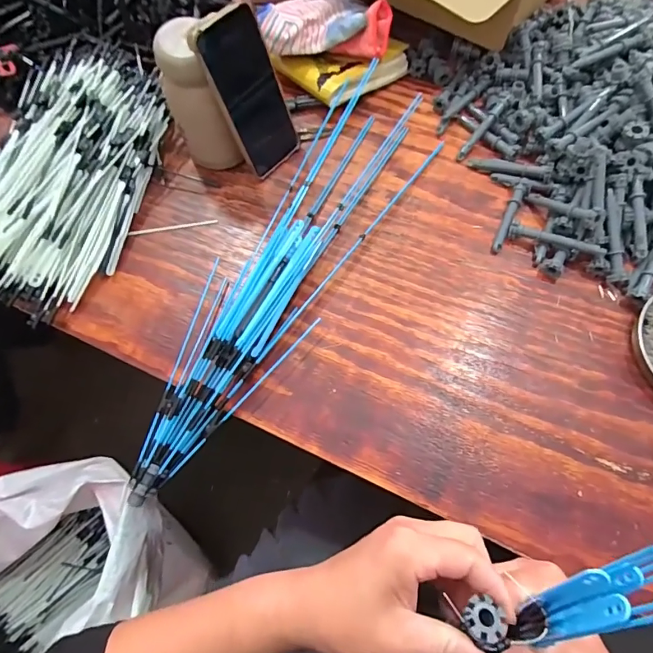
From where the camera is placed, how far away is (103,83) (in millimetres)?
504

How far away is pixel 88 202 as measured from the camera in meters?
0.48

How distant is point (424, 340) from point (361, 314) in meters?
0.07

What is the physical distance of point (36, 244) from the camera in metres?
0.46

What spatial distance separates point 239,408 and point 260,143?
0.30 m

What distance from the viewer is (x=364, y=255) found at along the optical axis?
48.9 centimetres

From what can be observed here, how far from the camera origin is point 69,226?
472 millimetres

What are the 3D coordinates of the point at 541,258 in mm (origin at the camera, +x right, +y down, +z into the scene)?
(230, -73, 460)

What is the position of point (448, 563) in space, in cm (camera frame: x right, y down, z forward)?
(6.5, 12.6, 23.2)

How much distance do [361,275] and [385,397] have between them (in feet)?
0.45

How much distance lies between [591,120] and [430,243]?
233mm

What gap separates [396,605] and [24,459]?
3.246ft

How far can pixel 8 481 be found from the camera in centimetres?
67.9

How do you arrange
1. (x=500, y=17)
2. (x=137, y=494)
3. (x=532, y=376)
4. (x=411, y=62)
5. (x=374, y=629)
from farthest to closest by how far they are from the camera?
(x=411, y=62) > (x=500, y=17) > (x=532, y=376) > (x=137, y=494) > (x=374, y=629)

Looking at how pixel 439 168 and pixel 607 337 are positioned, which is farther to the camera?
pixel 439 168

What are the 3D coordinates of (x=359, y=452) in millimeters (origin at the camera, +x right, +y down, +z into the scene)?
(30, 116, 400)

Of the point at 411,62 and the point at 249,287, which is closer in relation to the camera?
the point at 249,287

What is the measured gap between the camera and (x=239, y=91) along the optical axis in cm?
46.2

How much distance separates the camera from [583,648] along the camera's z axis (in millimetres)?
259

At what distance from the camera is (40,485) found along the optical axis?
0.69 m

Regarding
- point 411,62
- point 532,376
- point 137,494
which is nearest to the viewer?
point 137,494

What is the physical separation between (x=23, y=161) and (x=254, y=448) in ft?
2.84

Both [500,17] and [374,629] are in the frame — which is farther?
[500,17]
